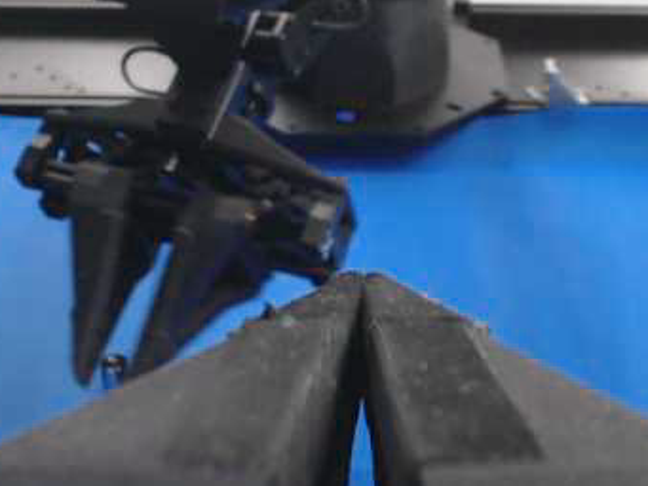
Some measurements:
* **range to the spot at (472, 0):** 93.1 centimetres.
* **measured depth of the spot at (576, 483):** 6.0 centimetres.
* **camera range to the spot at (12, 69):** 85.3 centimetres.
